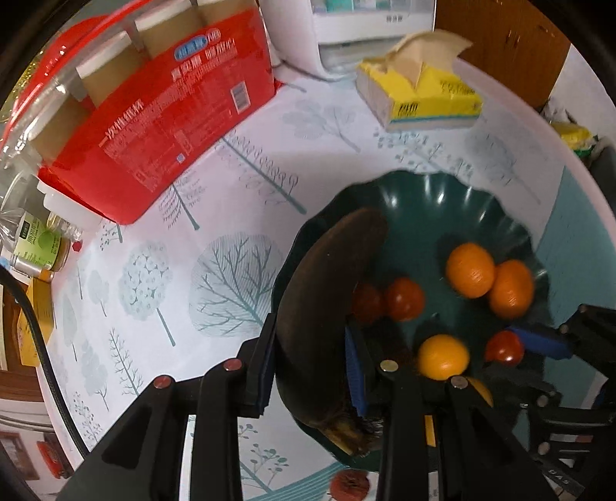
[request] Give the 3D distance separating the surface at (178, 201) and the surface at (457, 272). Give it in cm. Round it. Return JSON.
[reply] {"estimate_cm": 28}
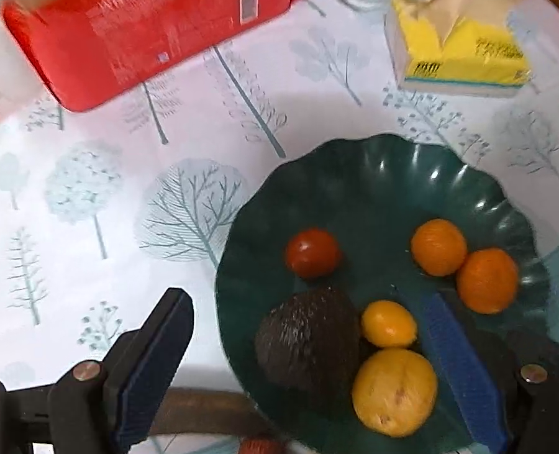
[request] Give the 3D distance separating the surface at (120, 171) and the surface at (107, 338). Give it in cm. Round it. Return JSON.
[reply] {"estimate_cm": 14}
